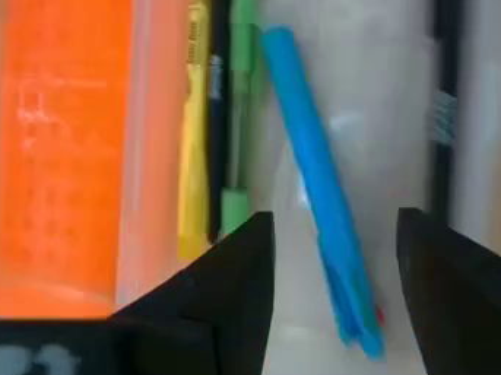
How far from the tips of my gripper is the yellow pencil near (194, 188)?

0.104m.

Tell the distance of the fingers tips to the green pen near (237, 206).

0.092m.

Approach-axis distance from fingertips to the blue pen near (341, 250), please.

0.058m.

Determine the left-right offset of the blue pen near (341, 250) from the fingertips.

Right: 0.006m.

